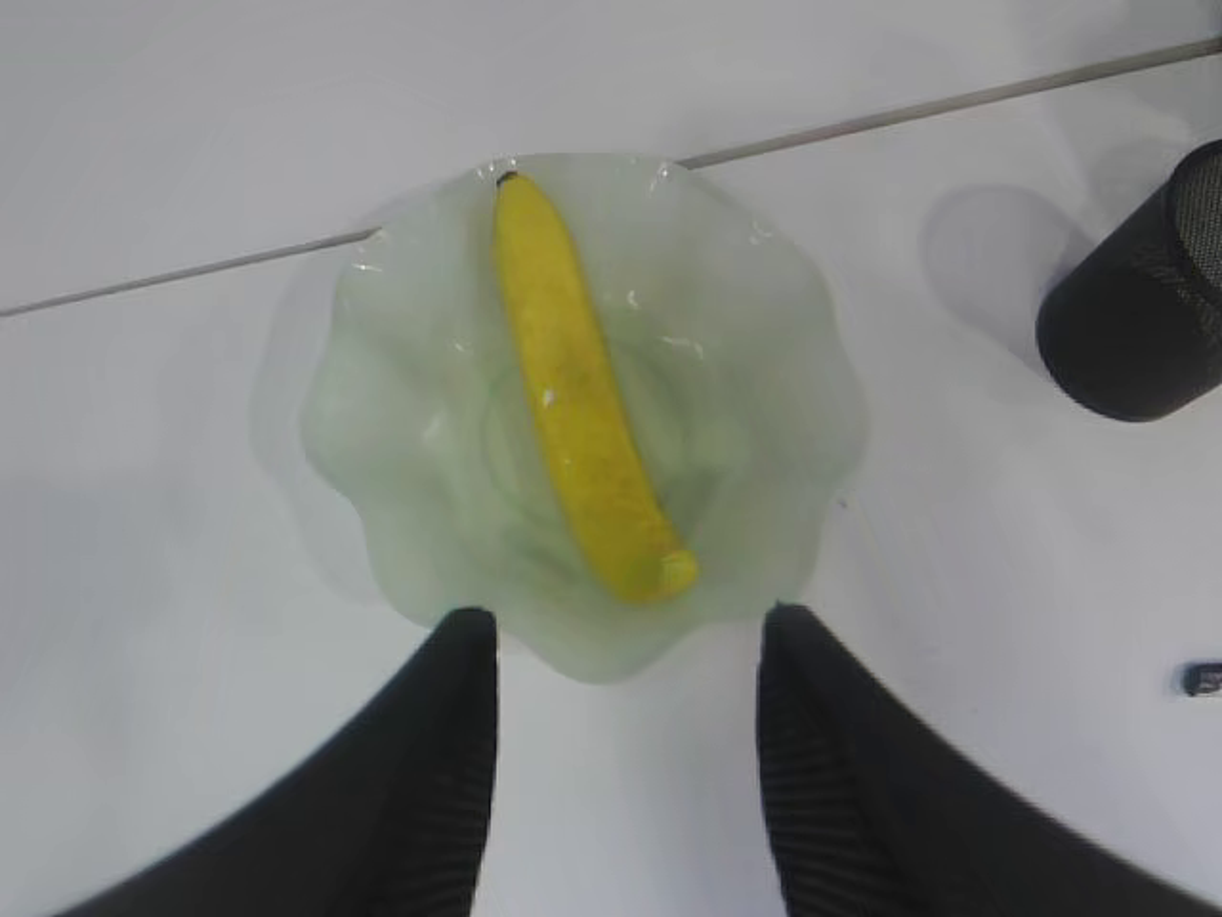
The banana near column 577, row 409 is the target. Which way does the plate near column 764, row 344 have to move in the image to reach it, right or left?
left
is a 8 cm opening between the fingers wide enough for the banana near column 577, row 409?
yep
